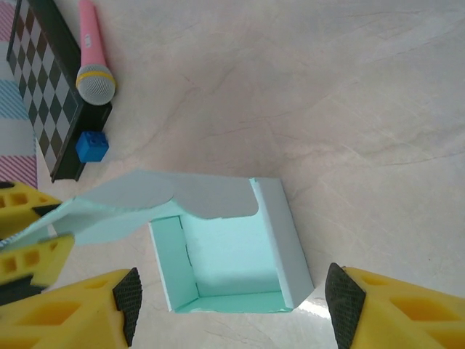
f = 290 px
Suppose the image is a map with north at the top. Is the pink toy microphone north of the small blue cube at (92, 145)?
yes

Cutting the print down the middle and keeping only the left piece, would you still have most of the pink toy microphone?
yes

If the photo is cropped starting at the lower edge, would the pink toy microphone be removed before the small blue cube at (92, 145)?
no

